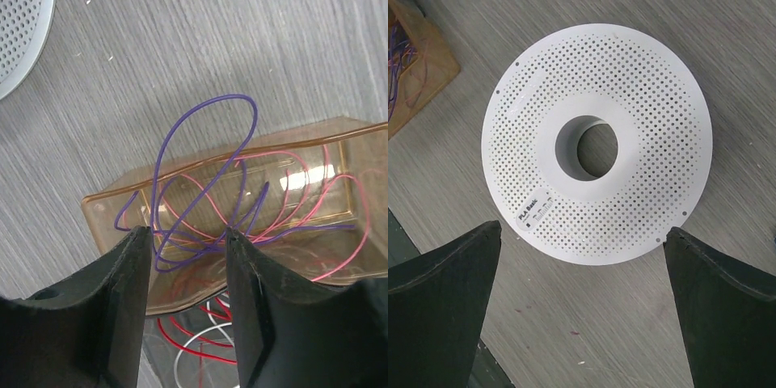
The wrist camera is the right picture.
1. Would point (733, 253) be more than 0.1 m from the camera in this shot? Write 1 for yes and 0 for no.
1
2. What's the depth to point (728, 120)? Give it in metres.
0.289 m
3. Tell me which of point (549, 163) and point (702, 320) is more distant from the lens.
point (549, 163)
